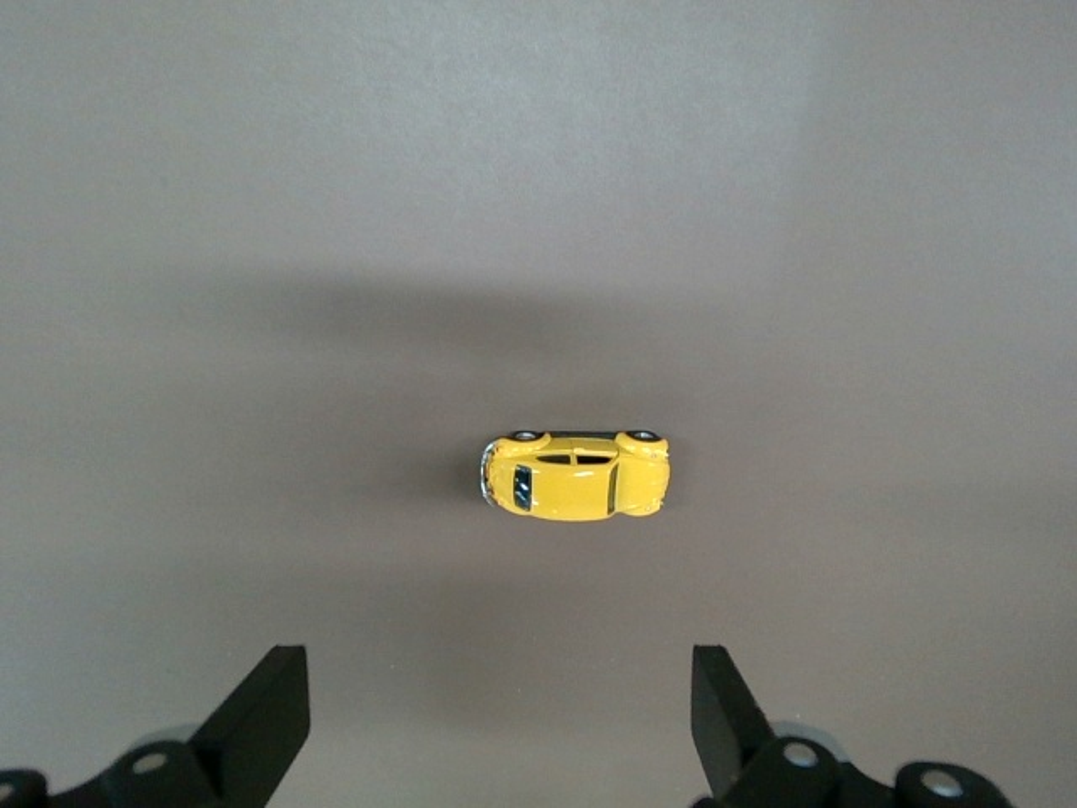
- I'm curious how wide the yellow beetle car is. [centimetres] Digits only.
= 4.9
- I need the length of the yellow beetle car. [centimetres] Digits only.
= 10.8
